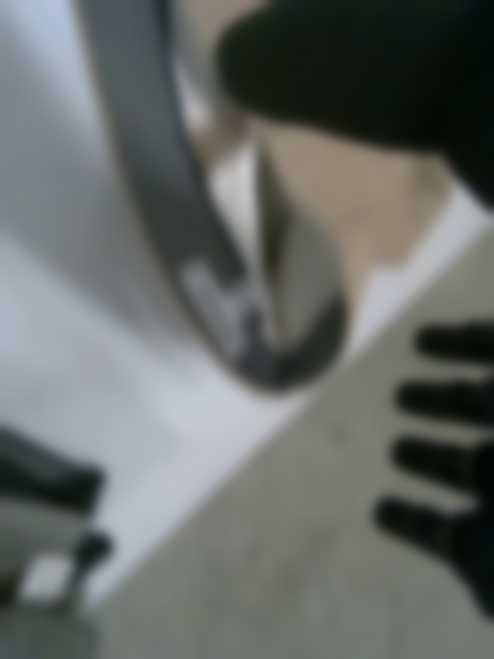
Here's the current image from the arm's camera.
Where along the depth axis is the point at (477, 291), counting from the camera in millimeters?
Approximately 669 mm
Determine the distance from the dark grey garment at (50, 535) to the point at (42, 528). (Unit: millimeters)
Approximately 11 mm
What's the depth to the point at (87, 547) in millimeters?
Approximately 328 mm
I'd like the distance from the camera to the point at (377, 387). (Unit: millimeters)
Approximately 636 mm
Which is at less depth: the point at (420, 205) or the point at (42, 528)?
The point at (42, 528)
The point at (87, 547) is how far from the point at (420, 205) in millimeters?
Approximately 446 mm
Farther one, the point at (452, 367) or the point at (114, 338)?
The point at (452, 367)
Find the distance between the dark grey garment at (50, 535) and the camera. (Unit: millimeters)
Approximately 291 mm
